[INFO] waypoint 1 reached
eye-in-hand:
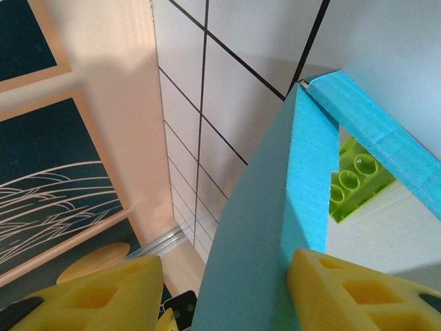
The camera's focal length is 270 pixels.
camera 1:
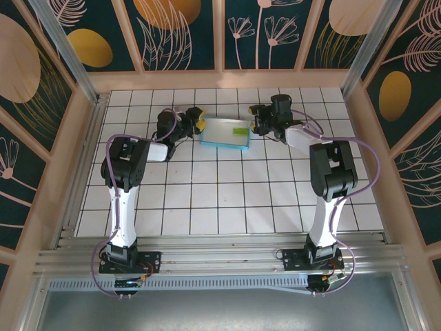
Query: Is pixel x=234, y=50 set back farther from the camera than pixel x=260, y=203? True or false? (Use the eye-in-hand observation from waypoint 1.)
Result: True.
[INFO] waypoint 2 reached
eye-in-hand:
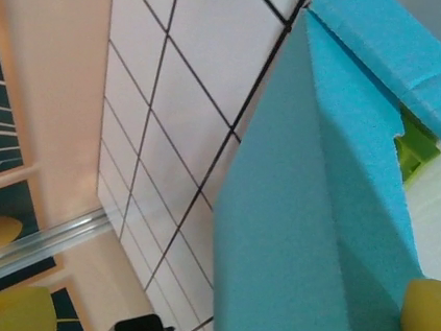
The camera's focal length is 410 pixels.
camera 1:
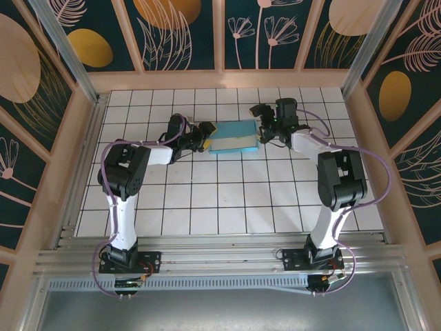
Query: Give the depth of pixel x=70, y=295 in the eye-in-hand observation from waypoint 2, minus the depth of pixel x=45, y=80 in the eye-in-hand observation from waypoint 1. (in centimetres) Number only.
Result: 49.6
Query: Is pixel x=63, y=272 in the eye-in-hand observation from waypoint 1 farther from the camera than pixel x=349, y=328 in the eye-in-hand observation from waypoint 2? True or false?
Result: True.
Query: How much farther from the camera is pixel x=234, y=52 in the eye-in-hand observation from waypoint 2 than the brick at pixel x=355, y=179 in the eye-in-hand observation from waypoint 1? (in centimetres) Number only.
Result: 10.8
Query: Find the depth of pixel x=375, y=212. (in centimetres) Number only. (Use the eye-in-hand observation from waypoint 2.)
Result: 11.1
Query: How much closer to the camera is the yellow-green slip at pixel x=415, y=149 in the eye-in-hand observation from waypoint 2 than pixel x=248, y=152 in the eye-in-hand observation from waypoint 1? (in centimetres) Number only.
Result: 9.8
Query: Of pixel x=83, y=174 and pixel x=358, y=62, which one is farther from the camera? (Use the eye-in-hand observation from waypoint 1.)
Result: pixel x=83, y=174
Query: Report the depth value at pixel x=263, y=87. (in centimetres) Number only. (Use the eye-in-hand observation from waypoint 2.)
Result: 25.3
